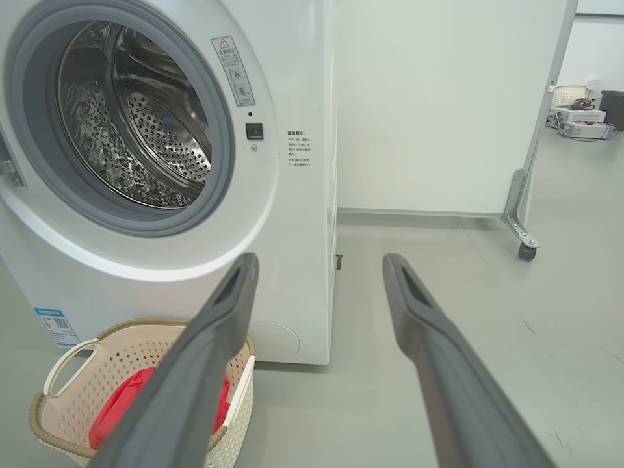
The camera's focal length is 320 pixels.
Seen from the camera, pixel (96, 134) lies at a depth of 748 mm.
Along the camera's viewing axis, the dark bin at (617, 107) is 2622 mm out.
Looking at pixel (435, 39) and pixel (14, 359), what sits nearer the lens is pixel (14, 359).
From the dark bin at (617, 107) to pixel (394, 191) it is 2855 mm.
